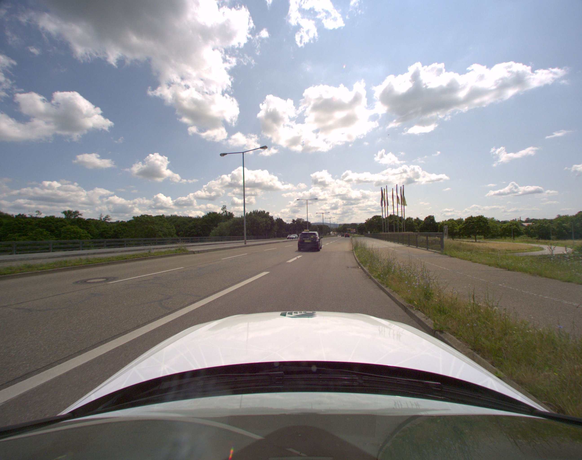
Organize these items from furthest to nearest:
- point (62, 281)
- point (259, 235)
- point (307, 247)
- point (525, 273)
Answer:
point (259, 235)
point (307, 247)
point (62, 281)
point (525, 273)

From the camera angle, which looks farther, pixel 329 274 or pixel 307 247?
pixel 307 247

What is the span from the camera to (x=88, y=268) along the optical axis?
8.82m

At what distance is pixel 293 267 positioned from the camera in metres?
9.42

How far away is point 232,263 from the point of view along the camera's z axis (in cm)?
1056

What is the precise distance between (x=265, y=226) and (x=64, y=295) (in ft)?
221

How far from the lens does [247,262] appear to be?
1100cm

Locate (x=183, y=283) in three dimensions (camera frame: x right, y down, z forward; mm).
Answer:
(-3347, 1613, 6542)

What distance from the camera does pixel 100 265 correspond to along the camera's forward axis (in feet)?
30.6

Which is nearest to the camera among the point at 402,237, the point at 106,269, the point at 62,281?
the point at 62,281

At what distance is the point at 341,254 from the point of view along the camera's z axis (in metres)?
14.3

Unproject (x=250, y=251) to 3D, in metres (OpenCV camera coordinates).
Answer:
(-3.40, 1.72, 16.44)

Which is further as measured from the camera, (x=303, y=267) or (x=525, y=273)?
(x=303, y=267)

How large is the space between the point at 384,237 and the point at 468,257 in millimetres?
24228

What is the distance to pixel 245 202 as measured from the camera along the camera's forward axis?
23973 millimetres

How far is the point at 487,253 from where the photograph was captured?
10355 mm

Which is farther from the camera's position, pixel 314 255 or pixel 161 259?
pixel 314 255

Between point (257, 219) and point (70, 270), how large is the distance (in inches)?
2262

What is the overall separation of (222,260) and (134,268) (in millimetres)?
3807

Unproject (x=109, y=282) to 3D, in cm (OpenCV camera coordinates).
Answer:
(-552, 159, 650)

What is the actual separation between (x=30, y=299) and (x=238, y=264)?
6.26 m

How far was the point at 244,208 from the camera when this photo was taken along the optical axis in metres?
23.8

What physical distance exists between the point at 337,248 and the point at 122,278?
636 inches
